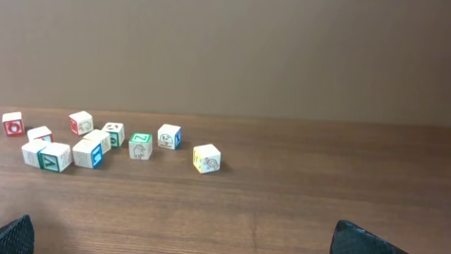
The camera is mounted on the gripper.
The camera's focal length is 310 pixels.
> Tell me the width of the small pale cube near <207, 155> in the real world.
1.5 inches
